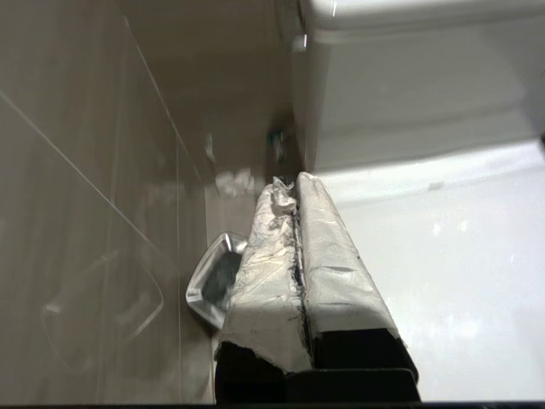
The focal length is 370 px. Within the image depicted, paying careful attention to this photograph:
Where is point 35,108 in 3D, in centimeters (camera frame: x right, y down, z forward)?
(-26.6, -10.8, 40.6)

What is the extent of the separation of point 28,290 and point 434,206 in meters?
0.59

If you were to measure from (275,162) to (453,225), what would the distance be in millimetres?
659

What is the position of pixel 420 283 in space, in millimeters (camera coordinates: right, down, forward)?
(229, 122, 579)

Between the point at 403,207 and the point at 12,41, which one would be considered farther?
the point at 403,207

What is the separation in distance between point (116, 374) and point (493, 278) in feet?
1.83

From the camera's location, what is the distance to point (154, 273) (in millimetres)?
668

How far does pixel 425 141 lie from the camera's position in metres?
0.63

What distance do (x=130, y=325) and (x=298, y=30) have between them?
46.8cm

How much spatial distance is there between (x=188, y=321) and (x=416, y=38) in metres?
0.70

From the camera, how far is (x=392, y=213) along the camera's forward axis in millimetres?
643

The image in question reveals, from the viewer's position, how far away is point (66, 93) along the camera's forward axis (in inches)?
19.11

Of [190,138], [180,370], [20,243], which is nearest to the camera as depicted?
[20,243]

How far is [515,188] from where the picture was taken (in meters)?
0.64

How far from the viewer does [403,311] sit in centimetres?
56.1

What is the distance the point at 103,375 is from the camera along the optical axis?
42.8cm

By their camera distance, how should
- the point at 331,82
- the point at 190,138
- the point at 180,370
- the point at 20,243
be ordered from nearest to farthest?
the point at 20,243
the point at 331,82
the point at 180,370
the point at 190,138

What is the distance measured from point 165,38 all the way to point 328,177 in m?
0.49

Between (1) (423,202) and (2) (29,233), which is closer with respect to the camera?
(2) (29,233)

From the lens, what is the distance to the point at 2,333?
0.29 metres

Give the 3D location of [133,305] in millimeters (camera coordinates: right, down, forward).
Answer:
(-208, 151, 546)

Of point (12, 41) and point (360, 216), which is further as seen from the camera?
point (360, 216)

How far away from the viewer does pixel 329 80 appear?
0.51 meters
